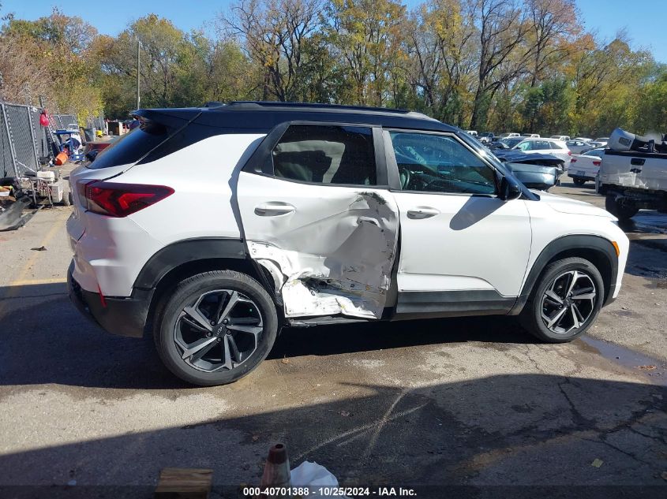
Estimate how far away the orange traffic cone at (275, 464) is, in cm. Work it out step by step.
Edges: (277, 443), (277, 486)
True size ≈ 18.3 cm
Size in the image = 486 - 443 = 43 px
Focal length ≈ 550 px
Distance = focal length × true size / size in the image = 550 × 18.3 / 43 = 234.1 cm
